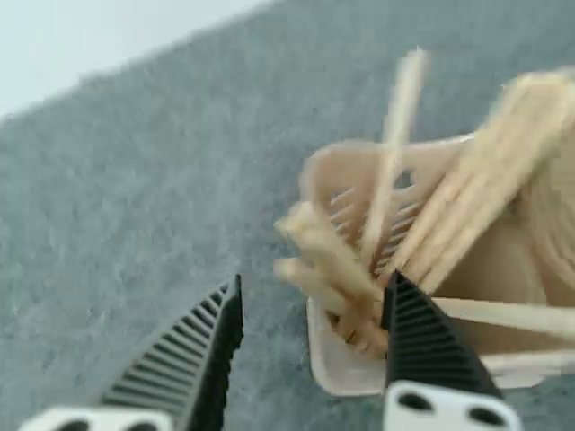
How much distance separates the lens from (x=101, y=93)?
0.943ft

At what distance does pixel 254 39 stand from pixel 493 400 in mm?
282

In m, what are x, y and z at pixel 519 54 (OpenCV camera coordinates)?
(0.179, -0.116, 0.304)

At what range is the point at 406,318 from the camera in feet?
0.33

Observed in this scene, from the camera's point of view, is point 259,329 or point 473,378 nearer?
point 473,378

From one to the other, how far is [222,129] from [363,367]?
0.17 metres

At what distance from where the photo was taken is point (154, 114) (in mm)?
281

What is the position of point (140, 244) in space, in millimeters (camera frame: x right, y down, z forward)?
(-85, 21, 252)

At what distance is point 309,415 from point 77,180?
20.2 centimetres

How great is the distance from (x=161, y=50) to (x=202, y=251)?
155 millimetres

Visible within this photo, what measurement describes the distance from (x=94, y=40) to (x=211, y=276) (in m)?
0.20

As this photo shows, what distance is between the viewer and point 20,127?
28.3cm

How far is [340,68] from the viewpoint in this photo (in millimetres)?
290

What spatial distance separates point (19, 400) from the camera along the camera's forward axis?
0.23 metres

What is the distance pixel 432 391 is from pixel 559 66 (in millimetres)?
323

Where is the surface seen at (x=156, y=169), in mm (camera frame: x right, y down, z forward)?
(-80, -27, 268)

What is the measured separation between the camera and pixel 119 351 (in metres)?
0.23

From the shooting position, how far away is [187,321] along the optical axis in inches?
4.02

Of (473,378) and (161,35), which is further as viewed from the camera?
(161,35)

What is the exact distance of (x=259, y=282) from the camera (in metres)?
0.24
